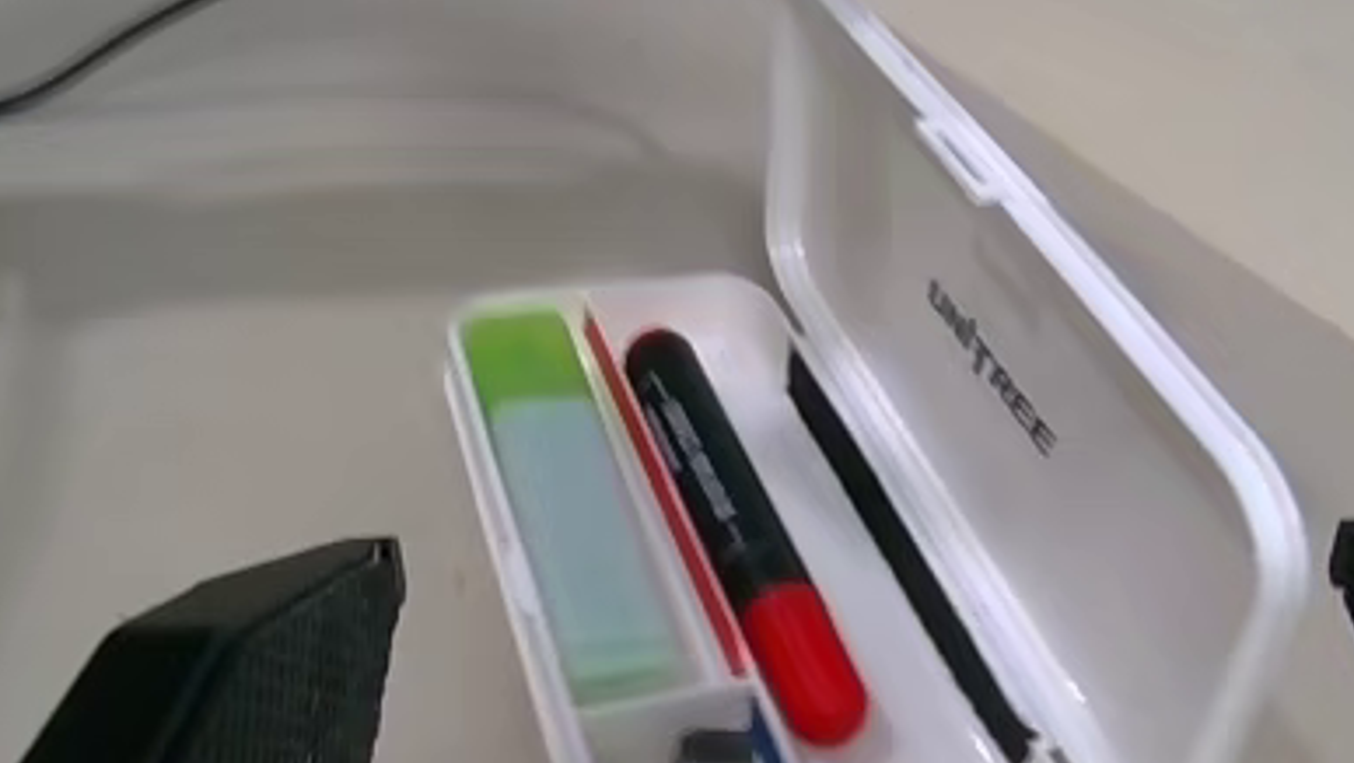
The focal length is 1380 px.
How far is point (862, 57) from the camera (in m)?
0.30
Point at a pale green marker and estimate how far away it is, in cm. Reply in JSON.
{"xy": [614, 635], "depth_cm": 27.1}
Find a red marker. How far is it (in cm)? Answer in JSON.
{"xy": [792, 635], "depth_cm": 26.7}
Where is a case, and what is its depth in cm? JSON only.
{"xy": [1040, 470], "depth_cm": 26.1}
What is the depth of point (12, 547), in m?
0.27
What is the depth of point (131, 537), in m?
0.28
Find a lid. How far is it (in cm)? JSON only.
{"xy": [977, 295], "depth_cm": 27.2}
